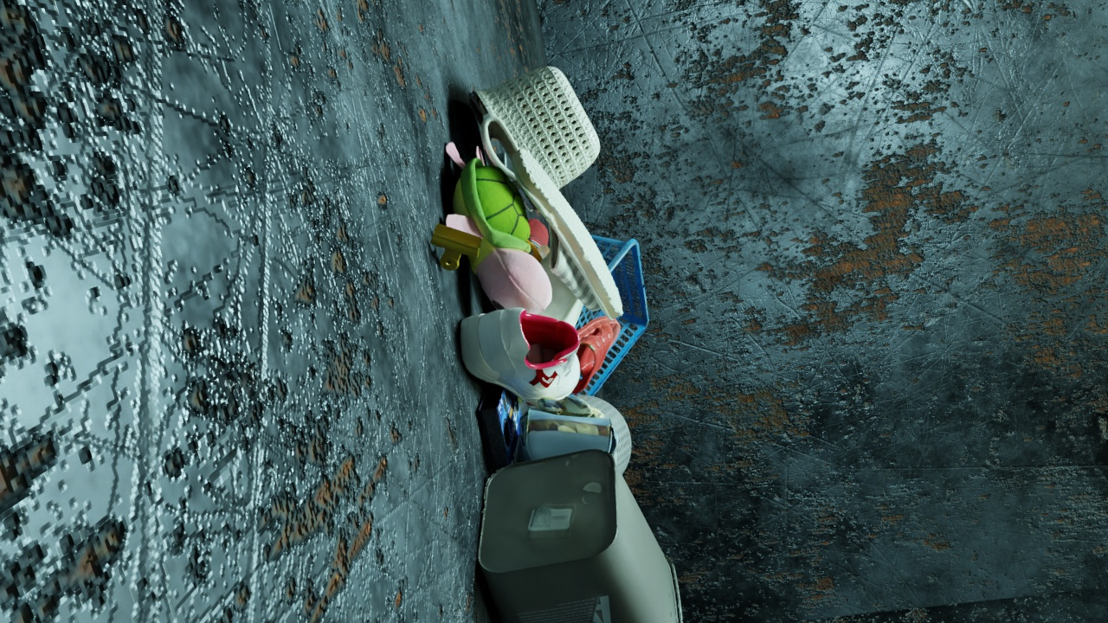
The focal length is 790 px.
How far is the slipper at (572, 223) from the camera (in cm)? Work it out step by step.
Opposite edges: (517, 149), (622, 312)
True span parallel to the image plane ≈ 25.1 cm
Span in the image = √((622 − 517)² + (312 − 149)²) = 194 px
Depth = focal length × true span ÷ span in the image = 790 × 25.1 ÷ 194 = 102.2 cm
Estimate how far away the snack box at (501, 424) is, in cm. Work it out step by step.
Opposite edges: (498, 387), (491, 472)
True span parallel to the image plane ≈ 10.8 cm
Span in the image = √((498 − 491)² + (472 − 387)²) = 85 px
Depth = focal length × true span ÷ span in the image = 790 × 10.8 ÷ 85 = 100.4 cm
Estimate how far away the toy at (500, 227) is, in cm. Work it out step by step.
Opposite edges: (448, 143), (543, 311)
True span parallel to the image plane ≈ 23.6 cm
Span in the image = √((543 − 448)² + (311 − 143)²) = 193 px
Depth = focal length × true span ÷ span in the image = 790 × 23.6 ÷ 193 = 96.6 cm
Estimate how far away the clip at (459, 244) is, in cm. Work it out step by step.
Opposite edges: (431, 242), (481, 242)
True span parallel to the image plane ≈ 5.4 cm
Span in the image = 481 − 431 = 50 px
Depth = focal length × true span ÷ span in the image = 790 × 5.4 ÷ 50 = 85.3 cm
